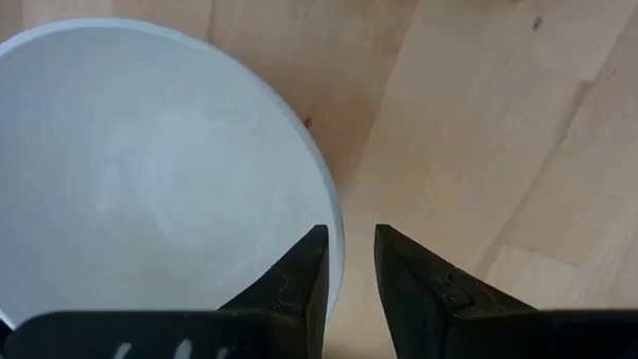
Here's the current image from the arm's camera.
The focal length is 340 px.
- How far does the point at (x=257, y=154) lie from the point of view of this shot (centimeters)?
- 17.8 centimeters
- Q: distance between the point at (x=201, y=74) and the point at (x=168, y=249) (centimeters)?
- 10.5 centimeters
- Tell me how far it is between the point at (x=377, y=334) and the point at (x=409, y=336). (Unit: centimeters)
- 14.8 centimeters
- Which object has the greater depth, the point at (x=377, y=334) or the point at (x=409, y=336)?
- the point at (x=377, y=334)
- From where the camera is, is the point at (x=353, y=284) the more distant one compared to the point at (x=283, y=263)?
- yes
- Quick one: the point at (x=168, y=249) or the point at (x=201, y=74), which is farther out from the camera?
- the point at (x=168, y=249)
